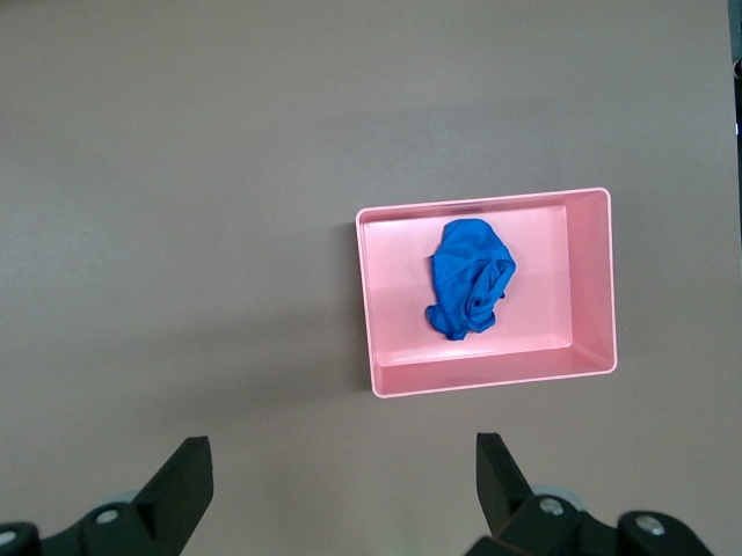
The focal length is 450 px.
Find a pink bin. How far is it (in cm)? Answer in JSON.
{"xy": [554, 329], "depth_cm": 67.2}
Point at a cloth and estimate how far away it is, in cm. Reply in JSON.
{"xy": [472, 265], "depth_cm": 61.7}
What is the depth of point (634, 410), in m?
0.691
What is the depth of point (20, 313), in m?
0.640
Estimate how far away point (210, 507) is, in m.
0.680
